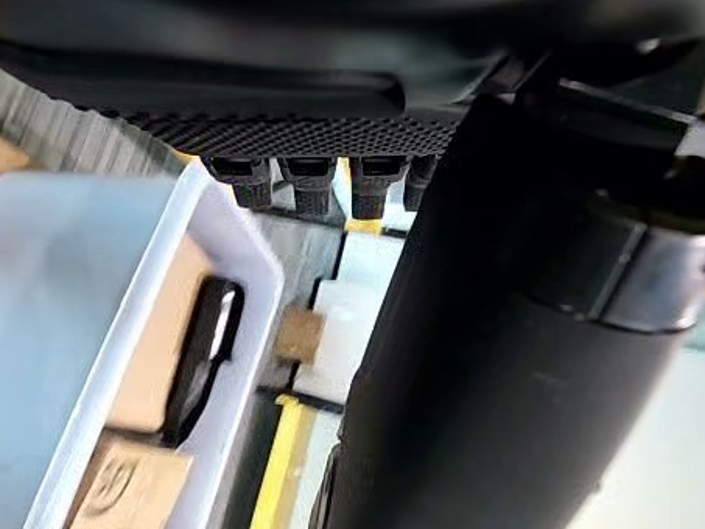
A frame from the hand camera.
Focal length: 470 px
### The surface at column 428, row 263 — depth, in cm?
roughly 5.9 cm

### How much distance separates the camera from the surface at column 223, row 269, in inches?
roughly 29.8 in

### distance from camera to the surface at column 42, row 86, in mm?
roughly 61 mm

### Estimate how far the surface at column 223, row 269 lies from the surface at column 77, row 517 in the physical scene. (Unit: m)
roughly 0.373 m

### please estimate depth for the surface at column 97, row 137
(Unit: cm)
roughly 92.3 cm

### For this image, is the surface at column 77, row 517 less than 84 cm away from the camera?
yes

